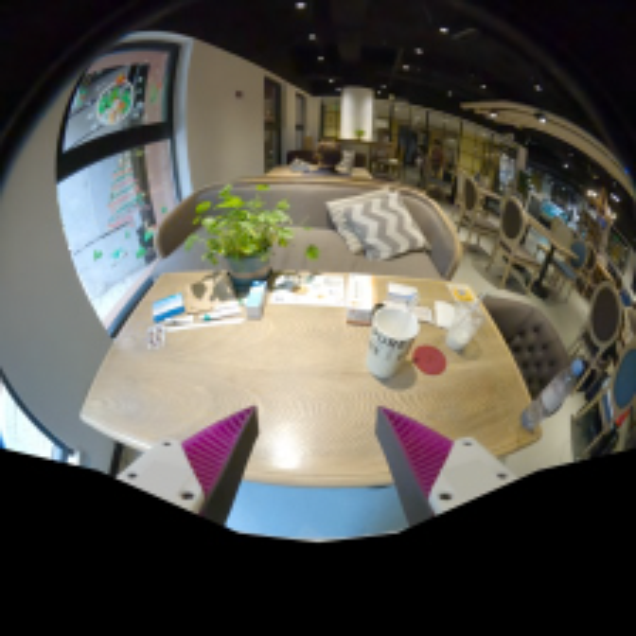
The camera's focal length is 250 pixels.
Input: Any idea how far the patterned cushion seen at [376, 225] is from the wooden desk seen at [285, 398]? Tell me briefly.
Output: About 115.8 centimeters, straight-line.
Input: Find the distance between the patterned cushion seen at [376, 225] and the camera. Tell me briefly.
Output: Maybe 132.2 centimeters.
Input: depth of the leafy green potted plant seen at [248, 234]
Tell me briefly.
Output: Approximately 60.2 centimeters.
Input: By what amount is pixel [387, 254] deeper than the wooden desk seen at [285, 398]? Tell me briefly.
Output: Roughly 86.0 centimeters.
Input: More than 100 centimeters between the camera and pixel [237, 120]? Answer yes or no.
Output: Yes
